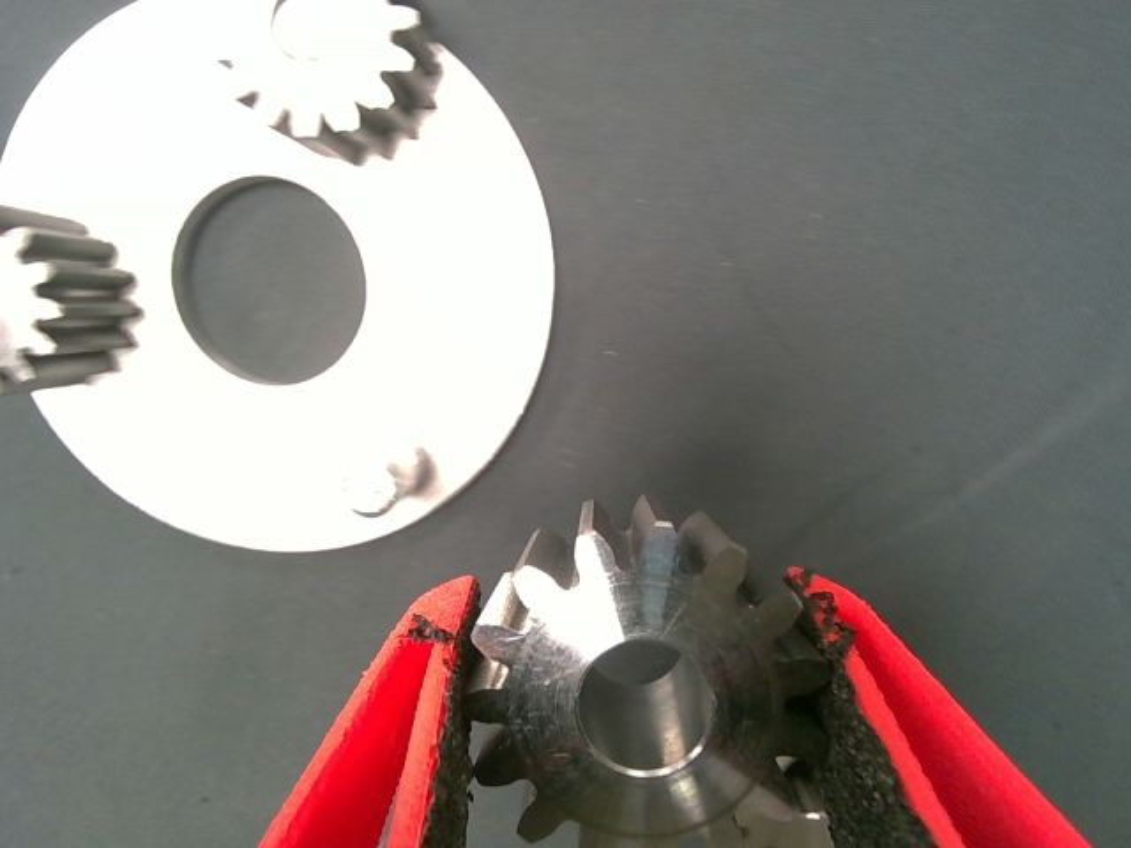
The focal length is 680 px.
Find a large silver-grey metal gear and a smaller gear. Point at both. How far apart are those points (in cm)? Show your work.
Large silver-grey metal gear: at (645, 663), depth ≈ 8.8 cm
Smaller gear: at (340, 75), depth ≈ 13.1 cm
Difference across the image ≈ 11.3 cm
Depth difference = 13.1 - 8.8 = 4.3 cm
Distance = √(difference across the image² + depth difference²) = √(11.3² + 4.3²) = 12.1 cm
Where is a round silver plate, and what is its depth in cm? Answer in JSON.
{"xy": [131, 133], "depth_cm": 16.0}
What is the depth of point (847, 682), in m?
0.076
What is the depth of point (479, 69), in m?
0.162
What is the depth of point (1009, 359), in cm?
17.1
